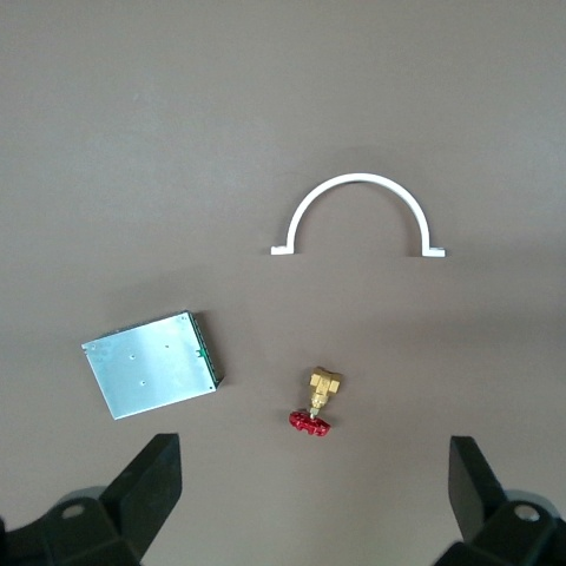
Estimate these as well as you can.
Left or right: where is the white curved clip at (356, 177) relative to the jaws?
The white curved clip at (356, 177)? right.
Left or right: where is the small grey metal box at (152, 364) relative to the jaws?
The small grey metal box at (152, 364)? left.
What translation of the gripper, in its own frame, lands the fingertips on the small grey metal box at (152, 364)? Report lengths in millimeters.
It's 210 mm left, 58 mm down and 356 mm forward in the gripper's frame.
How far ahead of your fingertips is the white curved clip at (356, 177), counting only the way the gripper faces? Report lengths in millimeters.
355 mm.
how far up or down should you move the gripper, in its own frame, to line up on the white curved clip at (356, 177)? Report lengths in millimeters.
The up/down move of the end effector in its own frame that lines it up with the white curved clip at (356, 177) is 154 mm up.
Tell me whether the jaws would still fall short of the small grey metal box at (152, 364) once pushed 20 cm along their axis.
yes
